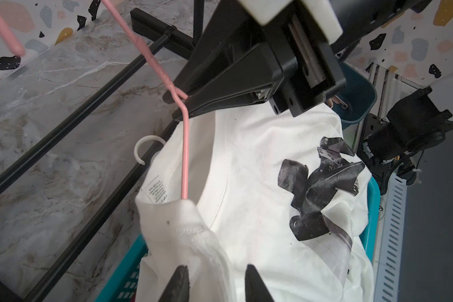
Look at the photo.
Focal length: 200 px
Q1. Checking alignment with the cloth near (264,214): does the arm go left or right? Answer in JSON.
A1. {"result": "right"}

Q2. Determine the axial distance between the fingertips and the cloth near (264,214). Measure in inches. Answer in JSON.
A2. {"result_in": 4.1}

